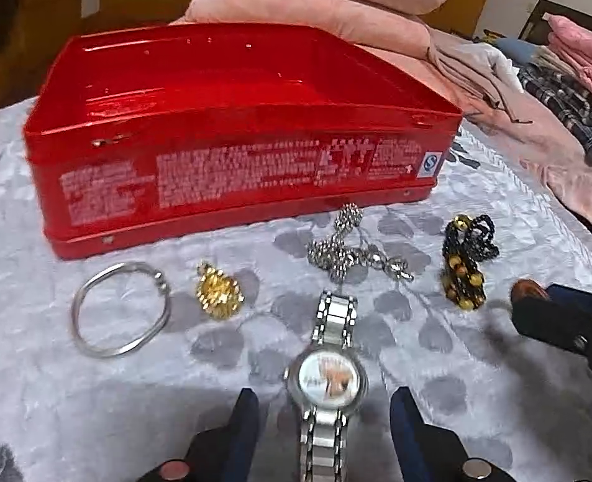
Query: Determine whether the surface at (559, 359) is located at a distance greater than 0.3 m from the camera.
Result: nope
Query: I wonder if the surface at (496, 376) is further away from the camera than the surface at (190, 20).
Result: nope
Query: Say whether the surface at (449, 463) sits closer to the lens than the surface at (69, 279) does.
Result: yep
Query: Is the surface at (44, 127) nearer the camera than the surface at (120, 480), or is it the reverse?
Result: the surface at (120, 480)
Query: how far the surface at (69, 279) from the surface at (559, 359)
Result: 0.256 m
